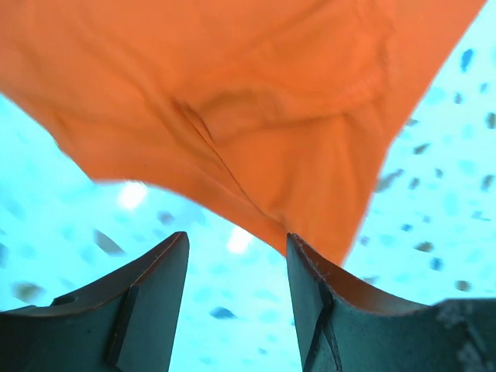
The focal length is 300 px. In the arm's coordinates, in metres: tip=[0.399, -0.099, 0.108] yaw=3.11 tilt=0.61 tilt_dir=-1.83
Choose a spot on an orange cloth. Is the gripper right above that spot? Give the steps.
Orange cloth: at (262, 108)
Where the gripper would land: (222, 190)
Gap right in the picture ≈ 0.031 m
Gap up in the picture ≈ 0.062 m
Picture right, in the arm's axes = (cos(yaw), sin(yaw)) = (cos(3.11), sin(3.11)) = (-1.000, 0.032)
Picture up, in the arm's axes = (-sin(yaw), cos(yaw)) = (-0.032, -1.000)
Move = gap right × picture right + gap up × picture up = 0.031 × (-1.000, 0.032) + 0.062 × (-0.032, -1.000) = (-0.033, -0.061) m
Target = tip + move = (0.399, -0.099) + (-0.033, -0.061) = (0.366, -0.160) m
Distance to move = √((-0.033)² + (-0.061)²) = 0.069 m
Lined up (within 0.02 m)? 0.069 ≥ 0.02, so no
